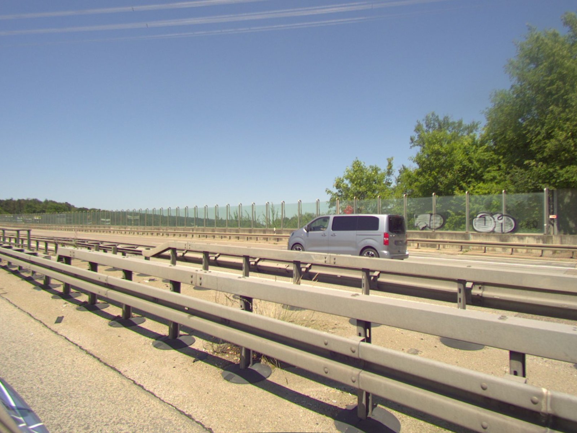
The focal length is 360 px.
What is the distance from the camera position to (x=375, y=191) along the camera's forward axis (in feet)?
103

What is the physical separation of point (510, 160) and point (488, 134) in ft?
11.0

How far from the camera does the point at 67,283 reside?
8530 mm

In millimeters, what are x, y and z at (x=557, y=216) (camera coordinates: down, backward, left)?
(-3, -20343, -15316)

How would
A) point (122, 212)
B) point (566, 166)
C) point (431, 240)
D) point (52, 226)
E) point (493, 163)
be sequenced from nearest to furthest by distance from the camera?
point (431, 240), point (566, 166), point (493, 163), point (122, 212), point (52, 226)

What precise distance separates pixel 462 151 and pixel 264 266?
23812 millimetres

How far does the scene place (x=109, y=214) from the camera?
190 feet

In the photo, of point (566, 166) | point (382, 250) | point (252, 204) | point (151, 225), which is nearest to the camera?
point (382, 250)

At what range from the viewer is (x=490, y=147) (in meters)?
24.5

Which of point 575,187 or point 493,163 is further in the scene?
point 493,163

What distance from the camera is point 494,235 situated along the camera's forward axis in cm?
1052

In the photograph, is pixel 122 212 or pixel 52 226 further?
pixel 52 226

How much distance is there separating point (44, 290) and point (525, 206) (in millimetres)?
22575

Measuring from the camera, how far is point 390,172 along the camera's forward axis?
1315 inches

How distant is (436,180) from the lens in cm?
2637

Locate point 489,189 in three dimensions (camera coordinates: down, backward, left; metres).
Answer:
(-1.70, -23.49, -13.20)

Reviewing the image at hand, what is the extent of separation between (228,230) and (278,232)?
287 inches

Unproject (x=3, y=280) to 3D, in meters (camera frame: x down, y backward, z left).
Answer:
(1.51, -8.77, 6.89)

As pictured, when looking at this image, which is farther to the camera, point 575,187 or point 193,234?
point 193,234

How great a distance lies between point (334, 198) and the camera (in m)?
34.2

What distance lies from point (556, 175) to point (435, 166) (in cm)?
760

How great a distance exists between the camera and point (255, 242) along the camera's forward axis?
1330 inches

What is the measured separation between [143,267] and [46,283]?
3.69 meters
